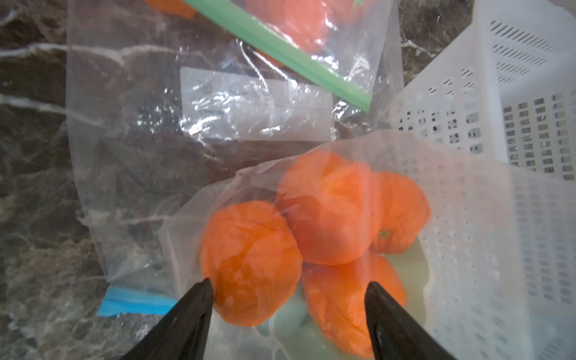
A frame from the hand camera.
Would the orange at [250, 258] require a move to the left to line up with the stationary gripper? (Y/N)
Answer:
N
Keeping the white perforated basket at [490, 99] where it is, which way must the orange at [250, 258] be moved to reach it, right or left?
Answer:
right
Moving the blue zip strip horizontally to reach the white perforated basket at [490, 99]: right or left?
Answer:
right
